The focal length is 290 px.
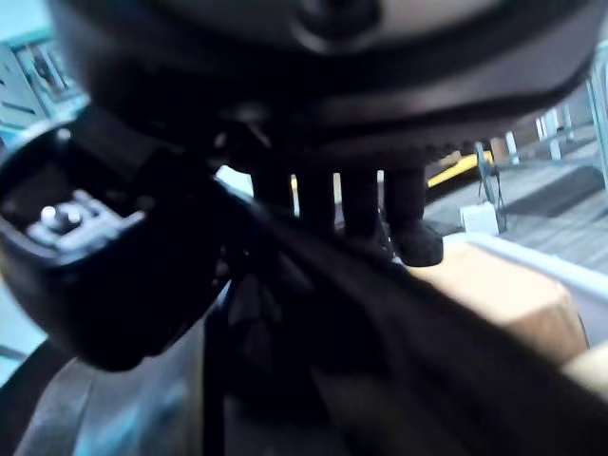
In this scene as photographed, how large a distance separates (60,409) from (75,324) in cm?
7.9

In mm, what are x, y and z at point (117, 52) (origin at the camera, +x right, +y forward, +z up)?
(-30, 44, 28)

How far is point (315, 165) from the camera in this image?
7.1 centimetres

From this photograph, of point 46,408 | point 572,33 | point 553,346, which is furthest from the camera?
point 553,346

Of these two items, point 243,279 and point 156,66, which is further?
point 243,279

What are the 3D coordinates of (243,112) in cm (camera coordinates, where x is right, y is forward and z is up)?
(-1.2, 5.1, 2.2)

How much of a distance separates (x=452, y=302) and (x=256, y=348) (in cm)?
4.3

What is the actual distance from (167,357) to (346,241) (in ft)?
0.18

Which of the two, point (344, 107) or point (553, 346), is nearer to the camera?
point (344, 107)

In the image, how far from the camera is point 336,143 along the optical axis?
60 mm

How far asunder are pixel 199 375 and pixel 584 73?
0.10 meters

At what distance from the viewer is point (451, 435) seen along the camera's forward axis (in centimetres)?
4.5

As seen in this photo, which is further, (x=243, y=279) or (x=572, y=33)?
(x=243, y=279)

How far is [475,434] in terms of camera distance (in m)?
0.04

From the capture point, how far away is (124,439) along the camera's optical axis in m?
0.07

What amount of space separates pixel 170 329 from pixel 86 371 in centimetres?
6.8

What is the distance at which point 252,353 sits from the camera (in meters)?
0.07

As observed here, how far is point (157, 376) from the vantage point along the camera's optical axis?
0.07 m

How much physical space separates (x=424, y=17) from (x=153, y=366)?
9.5 cm

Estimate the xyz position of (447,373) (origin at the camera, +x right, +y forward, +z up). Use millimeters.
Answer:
(23, 48, -23)

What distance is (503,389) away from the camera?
1.73 inches

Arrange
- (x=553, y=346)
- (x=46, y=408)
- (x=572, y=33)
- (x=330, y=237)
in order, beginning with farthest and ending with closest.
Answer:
(x=553, y=346)
(x=46, y=408)
(x=330, y=237)
(x=572, y=33)

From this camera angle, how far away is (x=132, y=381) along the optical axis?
81 millimetres
